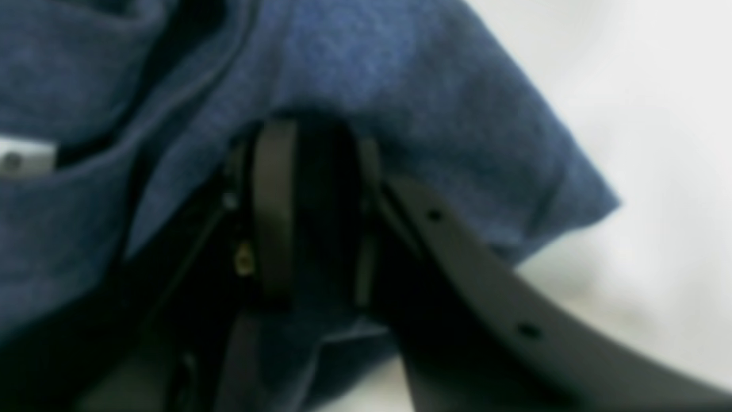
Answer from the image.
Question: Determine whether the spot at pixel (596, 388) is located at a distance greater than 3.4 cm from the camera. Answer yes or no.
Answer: yes

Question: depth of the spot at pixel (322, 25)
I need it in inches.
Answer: Depth: 4.0 in.

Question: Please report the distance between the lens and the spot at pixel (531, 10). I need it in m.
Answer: I'd say 0.120 m.

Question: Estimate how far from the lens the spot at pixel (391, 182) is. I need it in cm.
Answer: About 9.5 cm.

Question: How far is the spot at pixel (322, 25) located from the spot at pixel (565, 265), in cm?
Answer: About 8.1 cm, straight-line.

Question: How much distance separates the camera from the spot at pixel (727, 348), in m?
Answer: 0.110 m or so.

